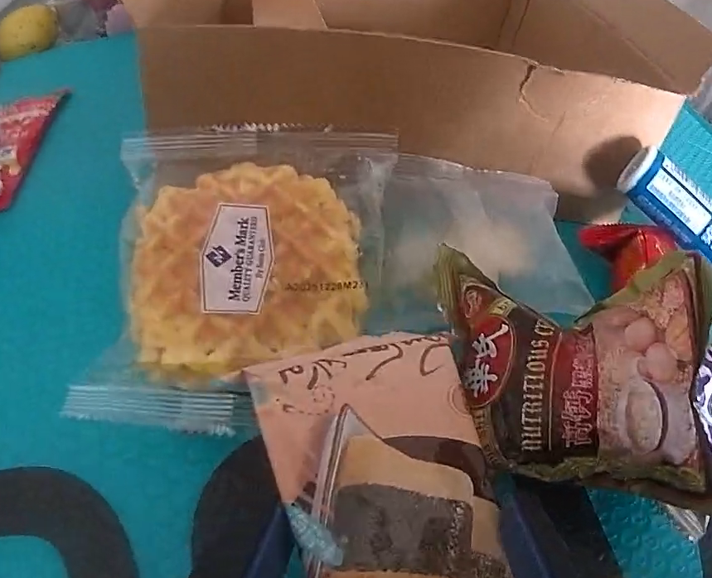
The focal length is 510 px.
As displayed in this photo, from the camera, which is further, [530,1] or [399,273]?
[530,1]

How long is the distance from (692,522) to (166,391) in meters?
0.177

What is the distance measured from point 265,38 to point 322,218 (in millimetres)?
67

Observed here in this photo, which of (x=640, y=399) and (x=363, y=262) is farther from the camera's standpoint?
(x=363, y=262)

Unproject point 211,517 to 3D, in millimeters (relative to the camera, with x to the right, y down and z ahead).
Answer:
(-43, 64, 132)

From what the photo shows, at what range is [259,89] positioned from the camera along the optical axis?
17.5cm

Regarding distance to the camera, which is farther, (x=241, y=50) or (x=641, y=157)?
(x=641, y=157)

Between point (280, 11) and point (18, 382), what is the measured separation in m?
0.263

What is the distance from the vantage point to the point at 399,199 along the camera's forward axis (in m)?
0.194

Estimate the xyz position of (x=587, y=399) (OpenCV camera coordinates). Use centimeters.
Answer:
(5.7, 2.6, 11.5)

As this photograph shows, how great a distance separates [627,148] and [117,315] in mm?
231

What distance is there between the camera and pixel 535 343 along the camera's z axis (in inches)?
5.02

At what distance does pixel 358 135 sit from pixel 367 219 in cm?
3.7

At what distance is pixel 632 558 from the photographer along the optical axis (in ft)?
0.431

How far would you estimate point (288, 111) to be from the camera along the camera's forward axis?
18.5 cm

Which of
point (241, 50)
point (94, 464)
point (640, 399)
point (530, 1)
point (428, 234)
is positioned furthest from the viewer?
point (530, 1)

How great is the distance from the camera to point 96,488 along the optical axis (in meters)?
0.132

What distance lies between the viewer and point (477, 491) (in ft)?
0.358

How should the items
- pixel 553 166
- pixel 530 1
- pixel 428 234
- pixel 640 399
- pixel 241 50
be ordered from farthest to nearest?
1. pixel 530 1
2. pixel 553 166
3. pixel 428 234
4. pixel 241 50
5. pixel 640 399

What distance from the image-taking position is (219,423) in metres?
0.138

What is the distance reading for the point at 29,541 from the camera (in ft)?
0.383

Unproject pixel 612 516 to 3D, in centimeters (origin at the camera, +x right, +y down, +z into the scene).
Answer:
(8.6, 7.4, 14.2)

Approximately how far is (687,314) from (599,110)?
113 millimetres
